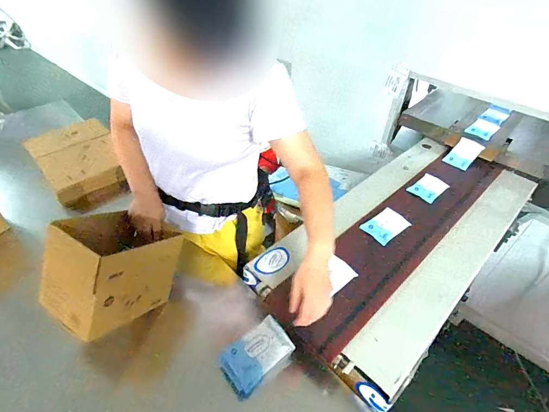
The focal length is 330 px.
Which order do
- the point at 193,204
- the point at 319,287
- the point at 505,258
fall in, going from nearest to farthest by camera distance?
1. the point at 319,287
2. the point at 193,204
3. the point at 505,258

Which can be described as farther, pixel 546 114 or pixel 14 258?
pixel 546 114

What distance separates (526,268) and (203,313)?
1.468 meters

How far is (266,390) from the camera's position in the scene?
0.788 metres

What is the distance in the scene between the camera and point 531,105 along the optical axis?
149.7 centimetres

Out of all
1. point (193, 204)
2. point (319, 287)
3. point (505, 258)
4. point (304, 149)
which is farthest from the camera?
point (505, 258)

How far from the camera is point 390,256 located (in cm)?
89.5

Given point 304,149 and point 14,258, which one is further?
point 14,258

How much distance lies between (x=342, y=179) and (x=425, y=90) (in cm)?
128.3

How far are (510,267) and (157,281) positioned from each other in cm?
163.5

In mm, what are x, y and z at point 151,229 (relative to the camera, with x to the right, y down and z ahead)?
(-305, 57, 804)

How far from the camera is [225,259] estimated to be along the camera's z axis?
0.925 meters

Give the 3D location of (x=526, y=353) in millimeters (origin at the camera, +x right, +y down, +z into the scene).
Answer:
(1155, 672, 1487)

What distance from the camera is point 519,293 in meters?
1.532

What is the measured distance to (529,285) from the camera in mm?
1491

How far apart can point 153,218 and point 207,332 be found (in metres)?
0.420

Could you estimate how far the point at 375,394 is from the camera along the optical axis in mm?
641

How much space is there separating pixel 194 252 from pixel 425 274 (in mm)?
659

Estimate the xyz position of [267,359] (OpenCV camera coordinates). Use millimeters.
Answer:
(-14, 325, 687)

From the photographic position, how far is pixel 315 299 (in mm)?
634

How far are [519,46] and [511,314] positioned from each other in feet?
4.174

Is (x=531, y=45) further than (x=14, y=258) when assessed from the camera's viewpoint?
Yes

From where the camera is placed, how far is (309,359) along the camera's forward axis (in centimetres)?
78.2
